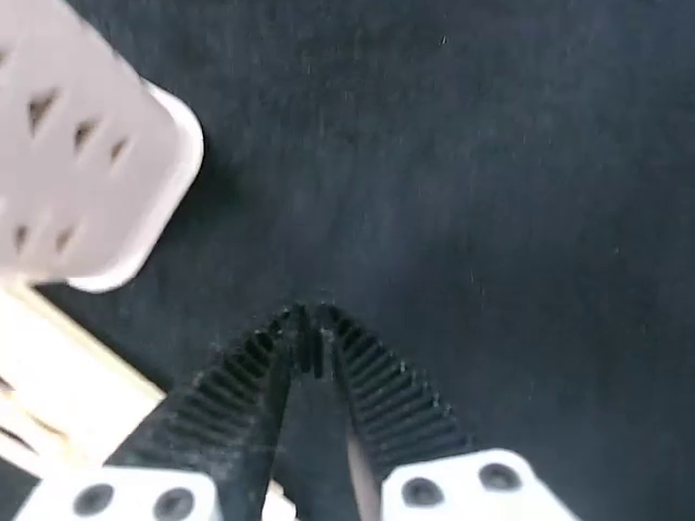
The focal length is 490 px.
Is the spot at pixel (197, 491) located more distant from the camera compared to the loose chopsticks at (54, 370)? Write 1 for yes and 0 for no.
0

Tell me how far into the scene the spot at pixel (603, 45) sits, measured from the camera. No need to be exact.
Estimated at 17 centimetres.

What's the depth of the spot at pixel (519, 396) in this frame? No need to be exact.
The depth is 18 centimetres.

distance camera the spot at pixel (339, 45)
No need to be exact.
It's roughly 17 centimetres from the lens.

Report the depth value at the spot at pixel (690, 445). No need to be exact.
17 centimetres or so.

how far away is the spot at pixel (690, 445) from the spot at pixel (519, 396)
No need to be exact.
My estimate is 6 centimetres.

